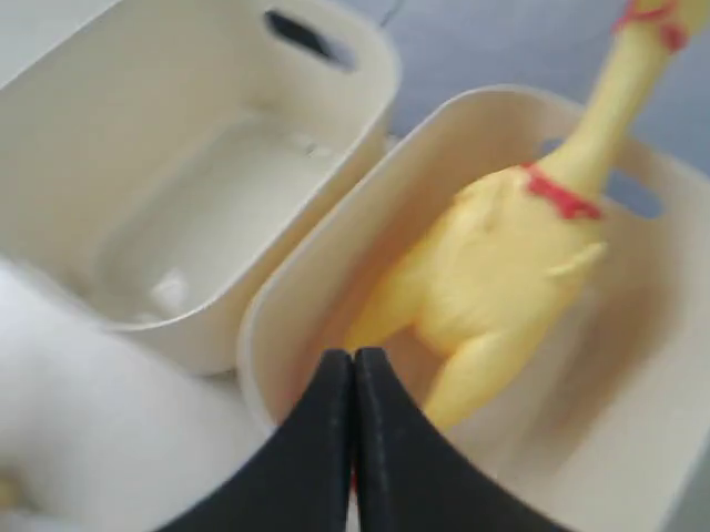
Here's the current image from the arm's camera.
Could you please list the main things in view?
There are two cream-coloured bins, a yellow rubber chicken with red details, and a dark gripper at the bottom edge.
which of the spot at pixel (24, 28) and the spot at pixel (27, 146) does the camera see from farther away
the spot at pixel (24, 28)
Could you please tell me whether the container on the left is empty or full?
It looks mostly empty.
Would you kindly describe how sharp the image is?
Blurry and soft overall.
